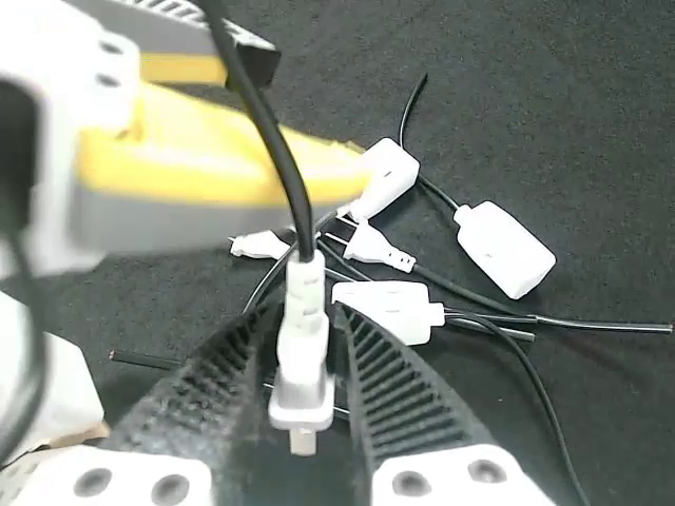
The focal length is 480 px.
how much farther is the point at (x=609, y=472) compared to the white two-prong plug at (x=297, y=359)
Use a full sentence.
The distance from the camera to the point at (x=609, y=472) exceeds that to the white two-prong plug at (x=297, y=359) by 10.8 centimeters.

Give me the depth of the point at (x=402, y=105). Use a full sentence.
The estimated depth of the point at (x=402, y=105) from the camera is 32.0 centimeters.

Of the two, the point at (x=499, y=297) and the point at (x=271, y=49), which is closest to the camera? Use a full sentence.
Looking at the point at (x=499, y=297) and the point at (x=271, y=49), what sits nearer the lens is the point at (x=271, y=49).

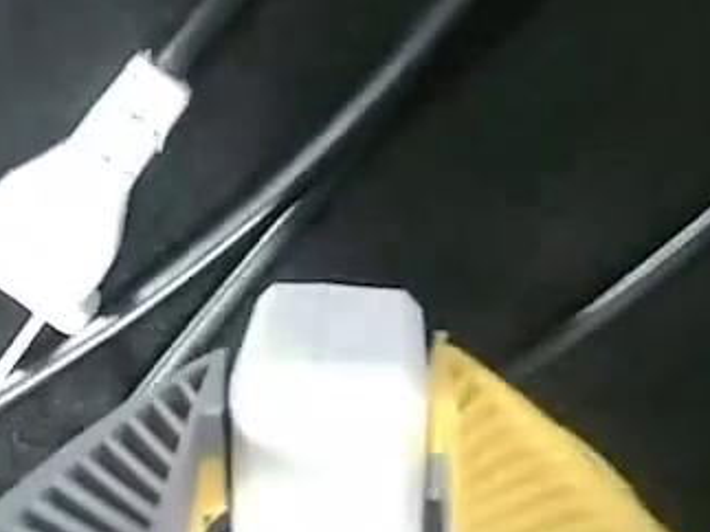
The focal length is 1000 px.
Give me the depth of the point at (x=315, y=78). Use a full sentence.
The estimated depth of the point at (x=315, y=78) from the camera is 14.0 centimeters.

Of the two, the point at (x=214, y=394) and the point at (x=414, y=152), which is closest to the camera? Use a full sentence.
Looking at the point at (x=214, y=394) and the point at (x=414, y=152), what sits nearer the lens is the point at (x=214, y=394).

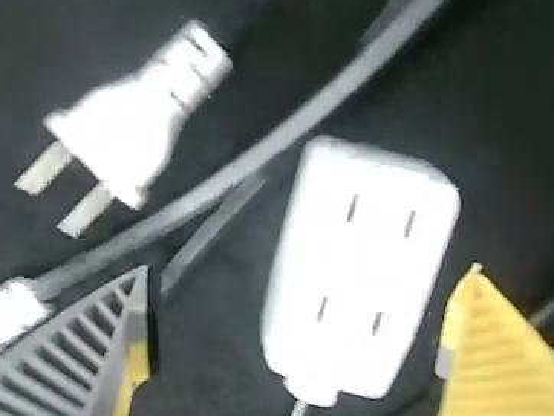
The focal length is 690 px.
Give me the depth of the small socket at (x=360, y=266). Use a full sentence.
The estimated depth of the small socket at (x=360, y=266) from the camera is 14.6 centimeters.

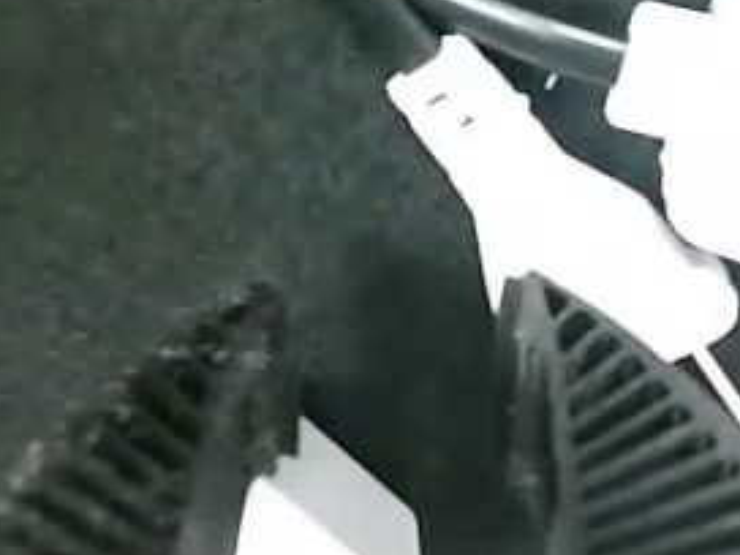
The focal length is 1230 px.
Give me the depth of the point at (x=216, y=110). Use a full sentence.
The estimated depth of the point at (x=216, y=110) from the camera is 12.3 centimeters.

